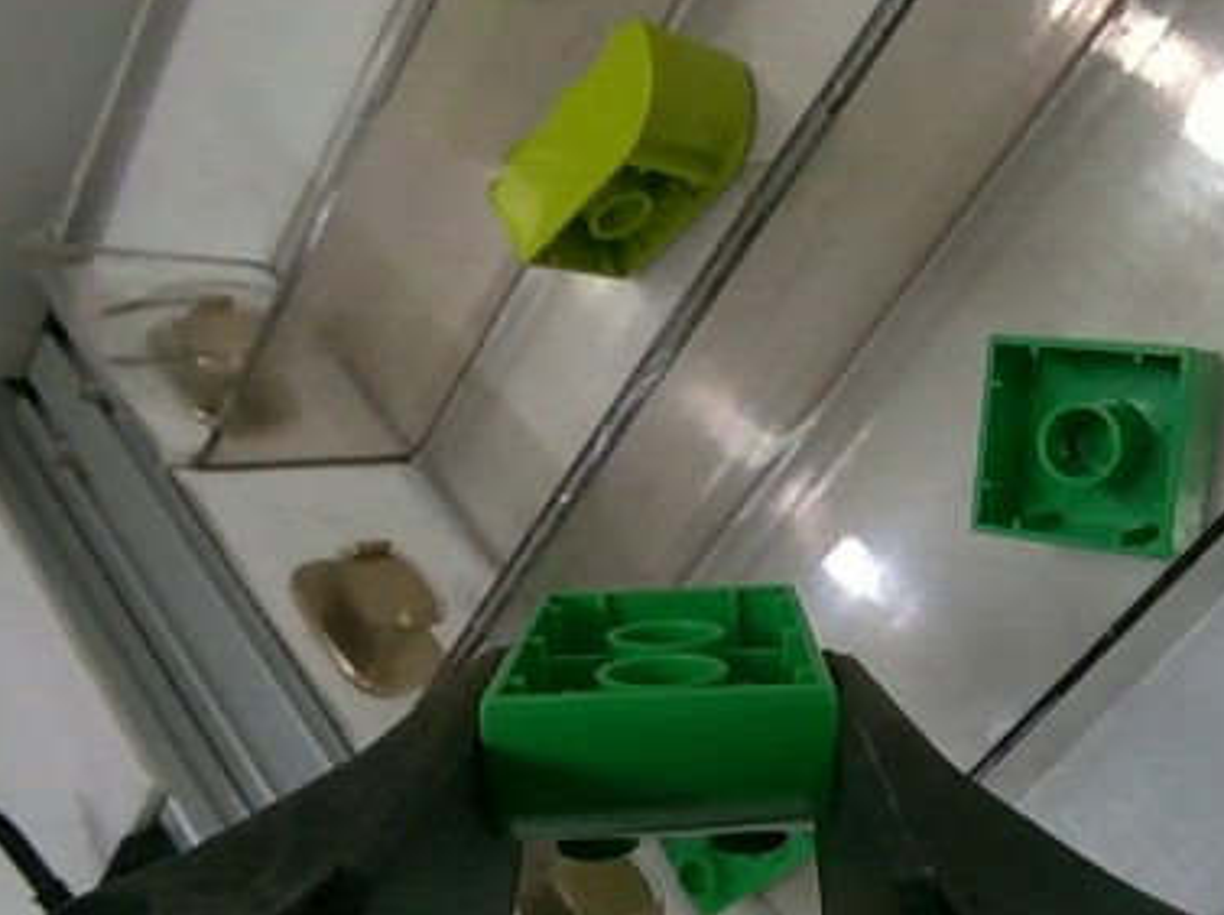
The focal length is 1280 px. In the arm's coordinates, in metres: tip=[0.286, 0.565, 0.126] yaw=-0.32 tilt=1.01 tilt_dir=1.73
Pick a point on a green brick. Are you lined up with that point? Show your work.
Green brick: at (650, 708)
Going straight down, the gripper lands at: (1015, 618)
Gap right in the image ≈ 0.020 m (measured parallel to the ground, though from here the point appears left of the landing spot)
Gap up in the image ≈ 0.002 m
Image right, in the arm's axes = (cos(yaw), sin(yaw)) = (cos(-0.32), sin(-0.32)) = (0.949, -0.315)
Image up, in the arm's axes = (-sin(yaw), cos(yaw)) = (0.315, 0.949)
Move = gap right × image right + gap up × image up = 0.020 × (0.949, -0.315) + 0.002 × (0.315, 0.949) = (0.020, -0.004) m
New position = tip + move = (0.286, 0.565) + (0.020, -0.004) = (0.306, 0.561) m
Length of the move = √(0.020² + (-0.004)²) = 0.02040 m
Lined up (within 0.02 m)? 0.02040 ≥ 0.02, so no
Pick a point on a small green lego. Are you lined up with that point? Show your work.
Small green lego: at (644, 141)
Going straight down, the gripper lands at: (1015, 618)
Gap right in the image ≈ -0.054 m
Gap up in the image ≈ 0.085 m
Image right, in the arm's axes = (cos(yaw), sin(yaw)) = (cos(-0.32), sin(-0.32)) = (0.949, -0.315)
Image up, in the arm's axes = (-sin(yaw), cos(yaw)) = (0.315, 0.949)
Move = gap right × image right + gap up × image up = -0.054 × (0.949, -0.315) + 0.085 × (0.315, 0.949) = (-0.024, 0.098) m
New position = tip + move = (0.286, 0.565) + (-0.024, 0.098) = (0.262, 0.663) m
Length of the move = √((-0.024)² + 0.098²) = 0.101 m
Lined up (within 0.02 m)? 0.101 ≥ 0.02, so no
